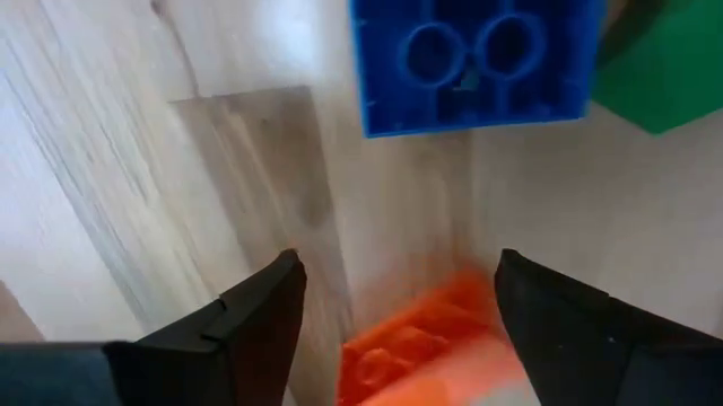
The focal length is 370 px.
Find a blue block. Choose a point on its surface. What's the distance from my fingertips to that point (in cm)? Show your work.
Where the fingertips would meet: pixel (398, 269), depth ≈ 11.0 cm
Blue block: pixel (482, 62), depth ≈ 7.4 cm
Ahead = object depth - fingertip depth = 7.4 - 11.0 = -3.6 cm
Right of the fingertips ≈ 1.4 cm
Down from the fingertips ≈ -4.8 cm
Straight-line distance = √(ahead² + right² + down²) = √((-3.6)² + 1.4² + (-4.8)²) = 6.2 cm
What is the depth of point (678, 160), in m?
0.107
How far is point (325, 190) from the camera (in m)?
0.114
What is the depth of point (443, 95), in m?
0.079
